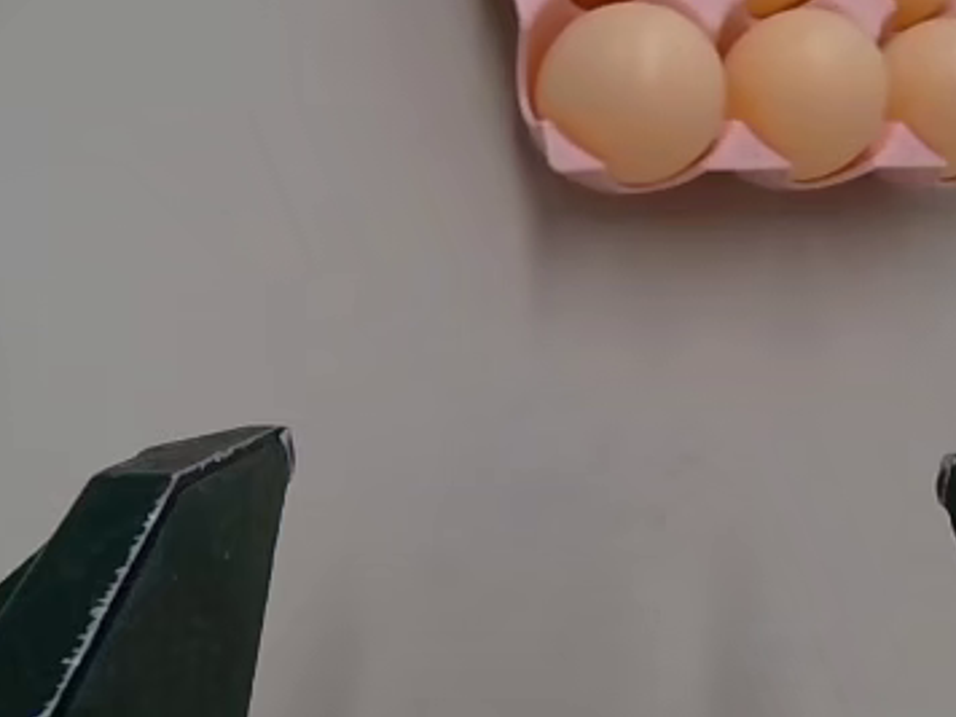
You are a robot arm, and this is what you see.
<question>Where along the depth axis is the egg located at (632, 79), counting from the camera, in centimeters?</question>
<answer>Roughly 22.0 centimeters from the viewpoint.</answer>
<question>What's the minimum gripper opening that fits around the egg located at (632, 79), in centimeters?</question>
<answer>I'd estimate 4.0 centimeters.</answer>
